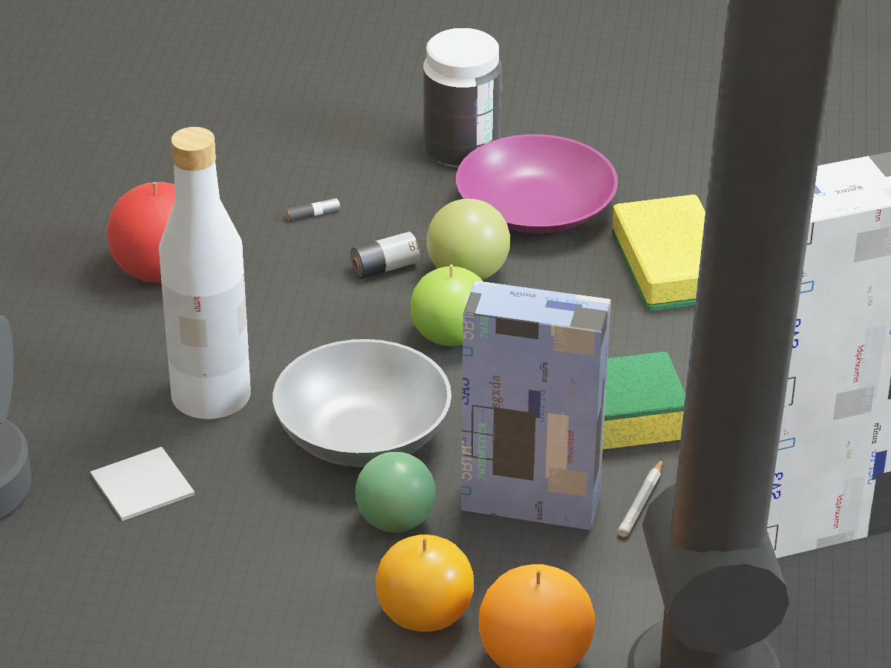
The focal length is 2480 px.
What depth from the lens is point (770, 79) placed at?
1301 mm

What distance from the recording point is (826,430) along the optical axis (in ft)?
5.495

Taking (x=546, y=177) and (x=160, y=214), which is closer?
(x=160, y=214)

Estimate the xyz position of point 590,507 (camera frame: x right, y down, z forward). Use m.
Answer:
(0.102, 0.122, 1.745)

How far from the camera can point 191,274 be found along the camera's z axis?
177.2 cm

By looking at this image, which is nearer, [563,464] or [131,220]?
[563,464]

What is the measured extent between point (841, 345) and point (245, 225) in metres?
0.605

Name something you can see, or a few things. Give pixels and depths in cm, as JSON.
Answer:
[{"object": "battery", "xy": [312, 209], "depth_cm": 205.3}, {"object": "ball", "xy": [468, 237], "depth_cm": 194.4}]

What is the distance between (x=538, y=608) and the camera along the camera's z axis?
1603mm

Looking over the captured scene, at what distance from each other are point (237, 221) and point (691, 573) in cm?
68.0

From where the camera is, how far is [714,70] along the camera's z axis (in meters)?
2.240

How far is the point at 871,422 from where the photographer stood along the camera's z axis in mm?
1685

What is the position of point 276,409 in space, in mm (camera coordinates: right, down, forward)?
(-123, 55, 1802)

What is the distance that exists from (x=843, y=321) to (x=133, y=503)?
524mm

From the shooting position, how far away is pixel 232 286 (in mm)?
1792

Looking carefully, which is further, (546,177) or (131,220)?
(546,177)

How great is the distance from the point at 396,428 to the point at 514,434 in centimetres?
14.7

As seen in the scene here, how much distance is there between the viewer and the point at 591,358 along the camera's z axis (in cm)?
166.4
